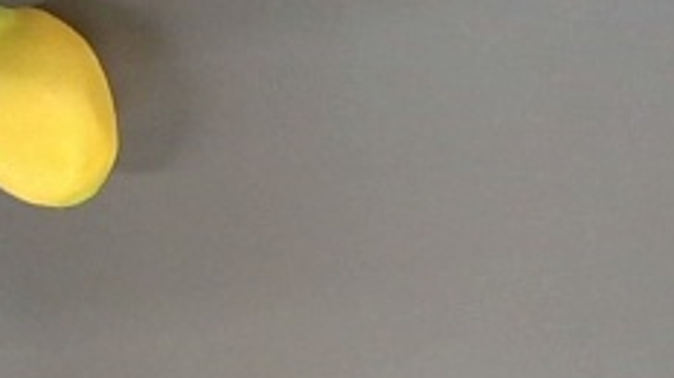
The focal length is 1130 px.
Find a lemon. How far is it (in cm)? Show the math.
Position in the image: (27, 85)
Endpoints: (31, 10), (31, 202)
Span in the image = 202 - 10 = 192 px
Physical span ≈ 8.1 cm
Depth = focal length * physical span / span in the image = 1130 * 8.1 / 192 = 47.7 cm
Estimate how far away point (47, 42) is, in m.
0.454
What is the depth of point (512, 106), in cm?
51.2
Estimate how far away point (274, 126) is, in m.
0.514
